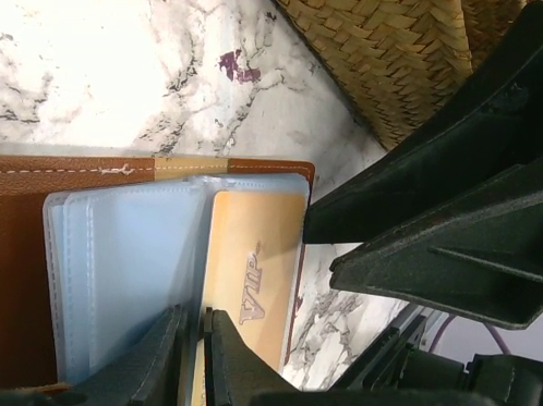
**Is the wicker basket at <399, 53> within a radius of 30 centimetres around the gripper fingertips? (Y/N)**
Y

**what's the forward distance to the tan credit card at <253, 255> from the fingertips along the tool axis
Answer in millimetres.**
~25 millimetres

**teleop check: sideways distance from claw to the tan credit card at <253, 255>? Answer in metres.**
Right by 0.021 metres

